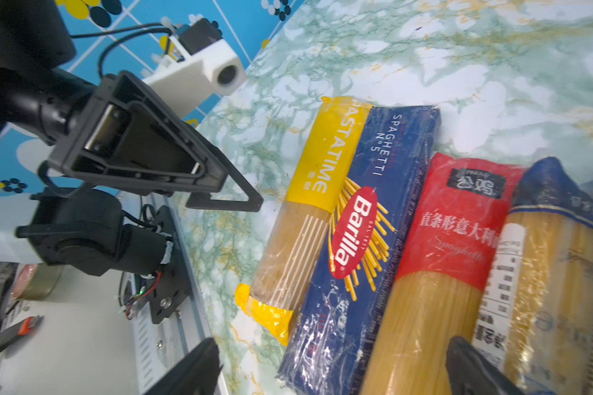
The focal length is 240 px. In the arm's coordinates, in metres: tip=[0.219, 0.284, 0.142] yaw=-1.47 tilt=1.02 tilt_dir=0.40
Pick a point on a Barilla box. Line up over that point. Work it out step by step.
Barilla box: at (337, 323)
Going straight down, the gripper lands at: (389, 349)
Gap right in the picture ≈ -0.037 m
Gap up in the picture ≈ 0.016 m
Picture right, in the arm's axes = (cos(yaw), sin(yaw)) = (cos(-1.47), sin(-1.47)) = (0.101, -0.995)
Picture up, in the arm's axes = (-sin(yaw), cos(yaw)) = (0.995, 0.101)
Move = gap right × picture right + gap up × picture up = -0.037 × (0.101, -0.995) + 0.016 × (0.995, 0.101) = (0.012, 0.038) m
Target = tip + move = (0.219, 0.284) + (0.012, 0.038) = (0.231, 0.322) m
Distance to move = √(0.012² + 0.038²) = 0.040 m
Lined up to begin with (within 0.02 m)? 0.040 ≥ 0.02, so no
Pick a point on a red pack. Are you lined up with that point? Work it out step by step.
Red pack: at (470, 186)
Going straight down, the gripper lands at: (389, 349)
Gap right in the picture ≈ 0.077 m
Gap up in the picture ≈ 0.105 m
Picture right, in the arm's axes = (cos(yaw), sin(yaw)) = (cos(-1.47), sin(-1.47)) = (0.101, -0.995)
Picture up, in the arm's axes = (-sin(yaw), cos(yaw)) = (0.995, 0.101)
Move = gap right × picture right + gap up × picture up = 0.077 × (0.101, -0.995) + 0.105 × (0.995, 0.101) = (0.112, -0.066) m
Target = tip + move = (0.219, 0.284) + (0.112, -0.066) = (0.331, 0.218) m
Distance to move = √(0.112² + (-0.066)²) = 0.130 m
Lined up (within 0.02 m)? 0.130 ≥ 0.02, so no
